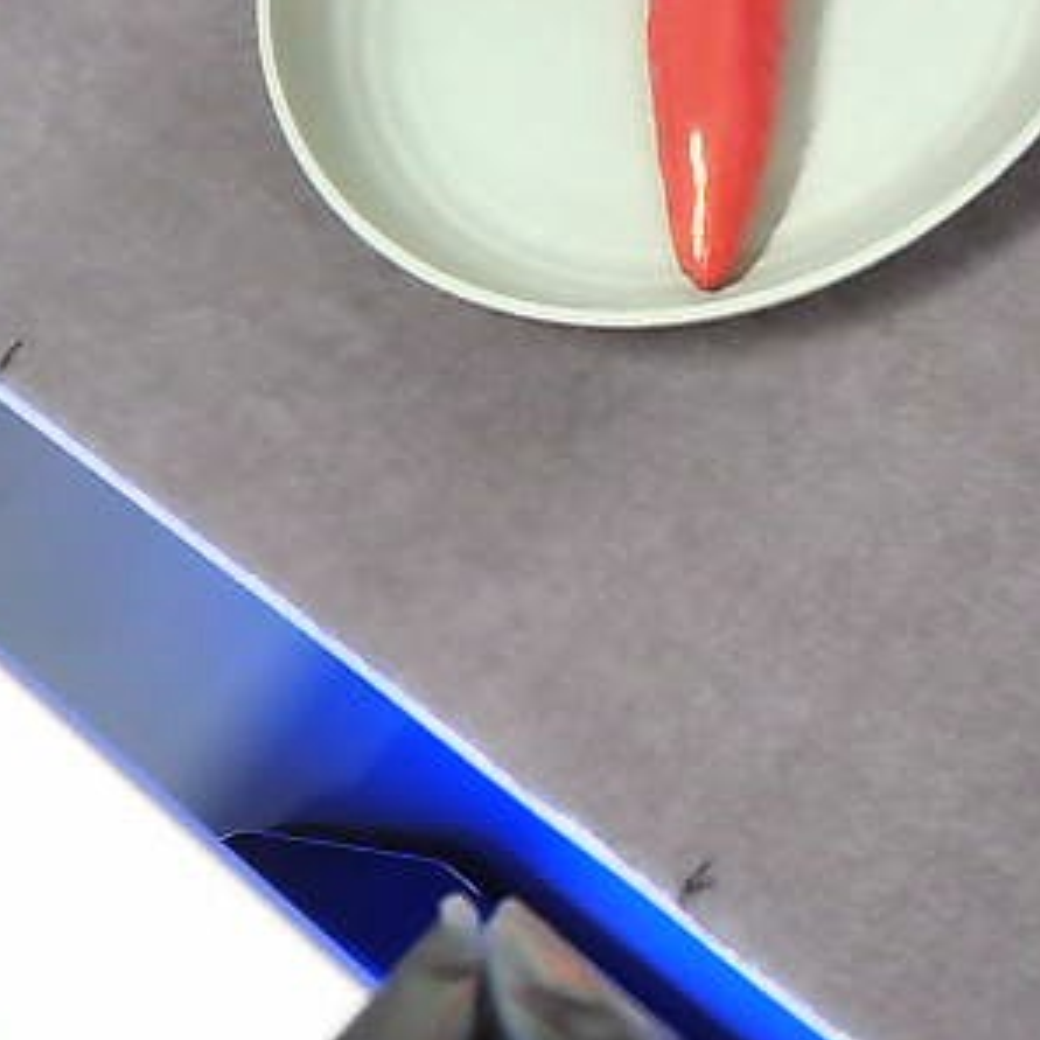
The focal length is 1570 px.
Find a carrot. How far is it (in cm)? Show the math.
Position in the image: (730, 8)
Opposite edges: (649, 52), (779, 52)
Apparent size = 779 − 649 = 130 px
Real size ≈ 2.8 cm
Depth = focal length × real size ÷ apparent size = 1570 × 2.8 ÷ 130 = 33.8 cm
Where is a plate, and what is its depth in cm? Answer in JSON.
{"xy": [495, 61], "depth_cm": 38.6}
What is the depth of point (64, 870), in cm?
35.6
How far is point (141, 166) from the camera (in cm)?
40.5
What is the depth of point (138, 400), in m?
0.387
